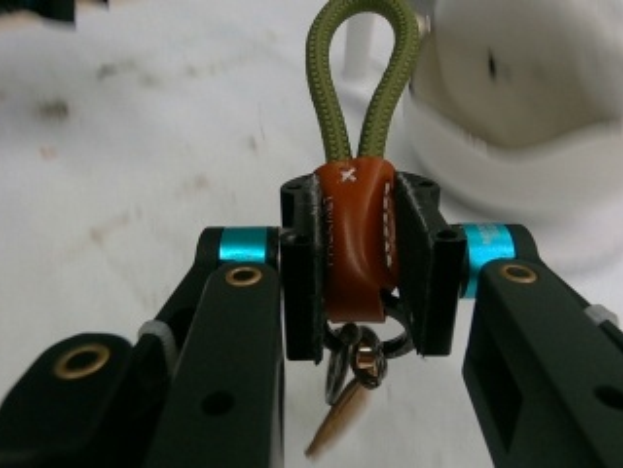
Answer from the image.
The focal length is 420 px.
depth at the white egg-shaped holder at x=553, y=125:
19.1 cm.
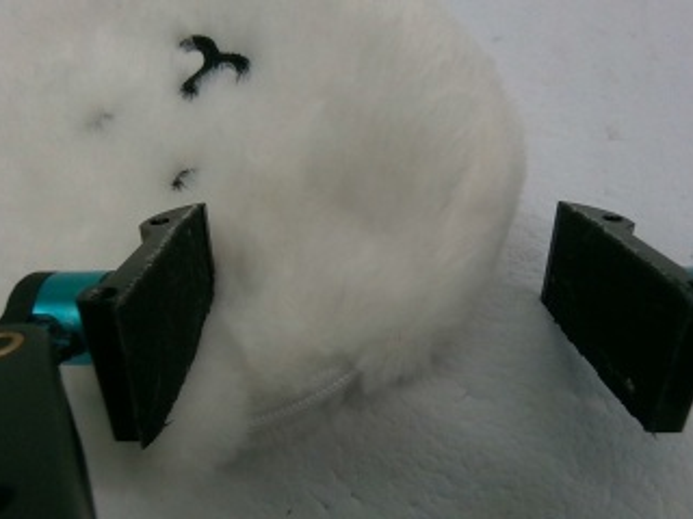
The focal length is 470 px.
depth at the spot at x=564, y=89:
12.3 cm.
